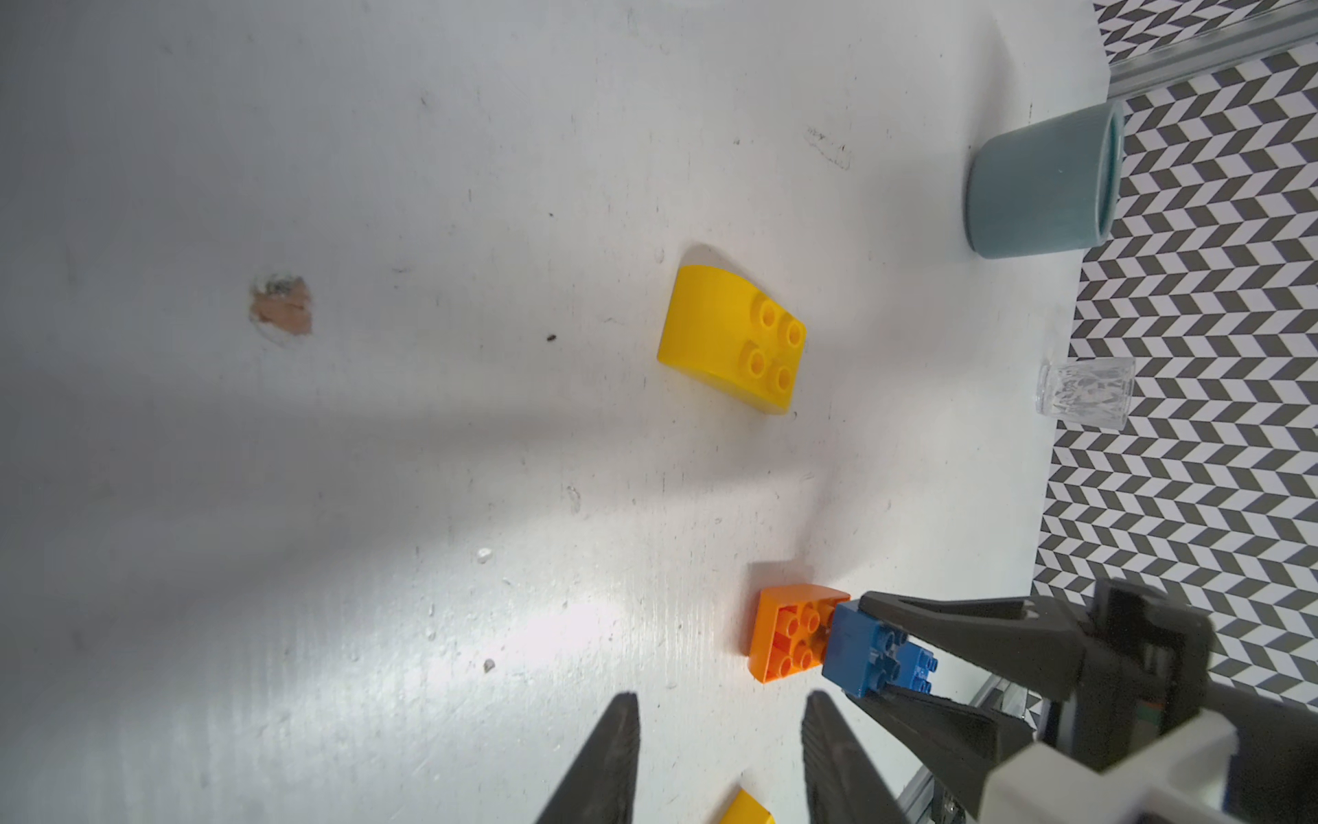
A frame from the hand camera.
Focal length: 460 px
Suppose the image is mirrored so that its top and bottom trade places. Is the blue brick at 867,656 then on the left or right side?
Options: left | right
right
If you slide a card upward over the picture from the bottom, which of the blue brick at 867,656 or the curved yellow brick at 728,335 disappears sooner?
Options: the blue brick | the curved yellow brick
the blue brick
